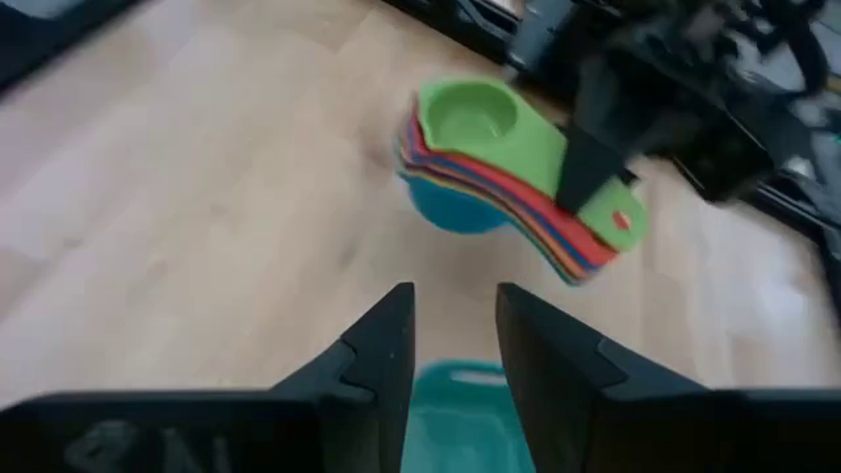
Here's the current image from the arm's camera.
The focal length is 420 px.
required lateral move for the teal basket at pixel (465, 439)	right
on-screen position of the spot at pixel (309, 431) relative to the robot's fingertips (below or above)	below
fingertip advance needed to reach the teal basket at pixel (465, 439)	0.10 meters
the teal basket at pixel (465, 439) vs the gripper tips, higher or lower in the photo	lower
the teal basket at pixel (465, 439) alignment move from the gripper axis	right 0.02 meters; down 0.15 meters
